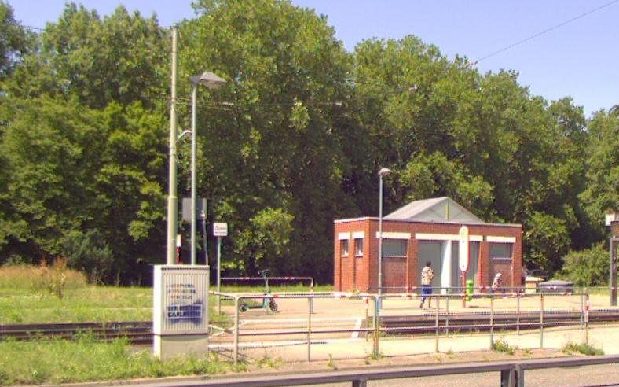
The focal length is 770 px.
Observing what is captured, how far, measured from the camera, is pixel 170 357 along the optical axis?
11.2 metres

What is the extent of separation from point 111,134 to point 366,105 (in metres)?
24.5

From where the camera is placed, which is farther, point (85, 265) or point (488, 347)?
point (85, 265)

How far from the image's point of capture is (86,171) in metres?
60.1

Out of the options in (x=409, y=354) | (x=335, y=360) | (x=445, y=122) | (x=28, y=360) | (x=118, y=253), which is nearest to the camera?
(x=28, y=360)

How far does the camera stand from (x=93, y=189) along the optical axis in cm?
5127

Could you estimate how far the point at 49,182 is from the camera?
163 feet

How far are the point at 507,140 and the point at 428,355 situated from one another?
61.8m

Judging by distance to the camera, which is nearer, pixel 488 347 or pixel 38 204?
pixel 488 347

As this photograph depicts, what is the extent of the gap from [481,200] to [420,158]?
6.84 meters

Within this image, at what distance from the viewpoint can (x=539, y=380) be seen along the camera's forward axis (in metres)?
10.4

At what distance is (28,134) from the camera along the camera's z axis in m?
49.4

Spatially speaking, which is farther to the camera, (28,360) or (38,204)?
(38,204)

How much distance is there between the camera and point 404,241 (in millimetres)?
33314

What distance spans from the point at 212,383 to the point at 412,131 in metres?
65.5

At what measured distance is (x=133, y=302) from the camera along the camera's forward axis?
21935 mm

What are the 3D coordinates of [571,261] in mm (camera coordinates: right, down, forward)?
(16313, 4034, 47066)

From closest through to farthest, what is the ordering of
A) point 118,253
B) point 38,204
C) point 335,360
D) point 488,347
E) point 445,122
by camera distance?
point 335,360, point 488,347, point 38,204, point 118,253, point 445,122

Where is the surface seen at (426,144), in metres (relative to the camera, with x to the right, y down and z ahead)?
(10.92, -4.35, 71.82)

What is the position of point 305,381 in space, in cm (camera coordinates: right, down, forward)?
(-6, 246, 1042)

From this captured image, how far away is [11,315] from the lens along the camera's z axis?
18609mm

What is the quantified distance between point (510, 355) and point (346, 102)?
56.4 m

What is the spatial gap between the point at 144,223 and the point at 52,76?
1461 centimetres
